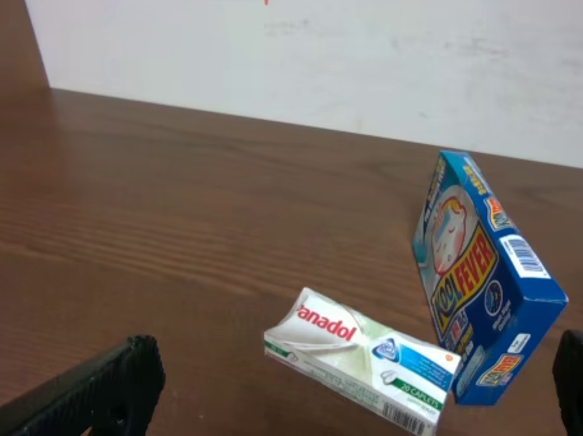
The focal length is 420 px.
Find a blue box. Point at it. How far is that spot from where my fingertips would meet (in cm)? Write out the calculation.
Where the fingertips would meet: pixel (344, 353), depth: about 9.5 cm
Blue box: pixel (496, 297), depth: about 23.6 cm
Ahead = object depth - fingertip depth = 23.6 - 9.5 = 14.1 cm
Right of the fingertips: about 8.5 cm
Down from the fingertips: about 1.8 cm
Straight-line distance = sqrt(ahead^2 + right^2 + down^2) = sqrt(14.1^2 + 8.5^2 + 1.8^2) = 16.6 cm
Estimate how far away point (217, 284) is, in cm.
33.6
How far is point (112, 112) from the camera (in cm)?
59.9
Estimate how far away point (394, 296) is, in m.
0.344
